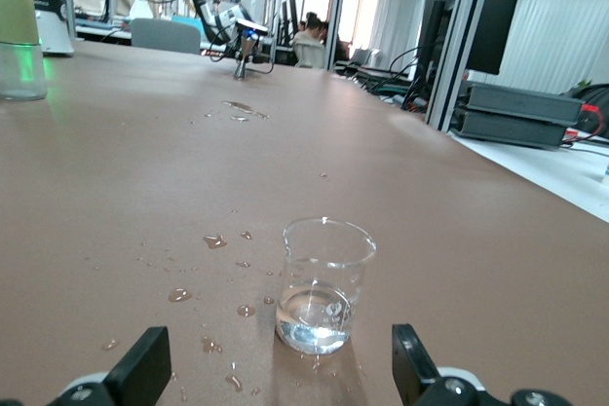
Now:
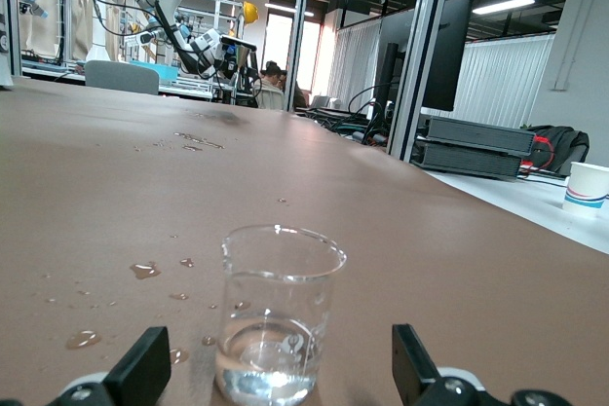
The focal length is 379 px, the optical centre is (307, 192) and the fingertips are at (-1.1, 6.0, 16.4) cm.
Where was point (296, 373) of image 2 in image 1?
[335, 329]
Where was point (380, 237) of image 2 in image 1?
[411, 213]
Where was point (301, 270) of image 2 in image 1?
[341, 257]
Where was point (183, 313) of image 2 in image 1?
[248, 278]
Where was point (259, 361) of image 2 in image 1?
[306, 318]
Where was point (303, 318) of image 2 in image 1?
[341, 288]
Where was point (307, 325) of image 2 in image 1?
[344, 294]
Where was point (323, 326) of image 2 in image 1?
[357, 297]
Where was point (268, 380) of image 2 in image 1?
[315, 332]
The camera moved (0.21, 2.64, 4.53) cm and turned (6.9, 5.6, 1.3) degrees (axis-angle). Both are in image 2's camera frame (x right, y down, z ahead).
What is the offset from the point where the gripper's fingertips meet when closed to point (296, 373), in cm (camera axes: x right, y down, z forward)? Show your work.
Match in image 1: (335, 329)
Lens distortion: small
Corrected for the turn = (335, 329) rotated by (-6.9, -5.6, -1.3) degrees = (302, 382)
Disparity in y = 382 - 373 = 9 px, too small to triangulate
Depth by eye ~ 15.4 cm
Right of the camera = (x - centre x) * depth / focal length = (296 - 307) * 15.4 / 379 = -0.4 cm
Down from the camera = (y - centre y) * depth / focal length = (373 - 192) * 15.4 / 379 = 7.4 cm
From the fingertips = (right, down, depth) - fingertips = (-0.4, 7.4, 15.4) - (-1.1, 6.0, 16.4) = (0.7, 1.4, -1.0) cm
If I closed now, would that point be between the fingertips? maybe
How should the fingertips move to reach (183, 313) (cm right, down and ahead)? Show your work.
Match in image 1: (248, 278)
Lens distortion: small
Corrected for the turn = (248, 278) rotated by (-6.9, -5.6, -1.3) degrees = (209, 332)
Disparity in x = 209 - 183 = 26 px
Pixels from centre = 209 - 307 = -98 px
Depth = (focal length * move right - pixels from centre * move ahead) / disparity = (379 * 0.21 - (-98) * 4.53) / 26 = (79.59 - (-443.94)) / 26 = 523.53 / 26 = 20.1 cm
Right of the camera = (x - centre x) * depth / focal length = (183 - 307) * 20.1 / 379 = -6.6 cm
Down from the camera = (y - centre y) * depth / focal length = (313 - 192) * 20.1 / 379 = 6.4 cm
From the fingertips = (right, down, depth) - fingertips = (-6.6, 6.4, 20.1) - (-1.1, 6.0, 16.4) = (-5.5, 0.4, 3.7) cm
If I closed now, would that point be between the fingertips? no
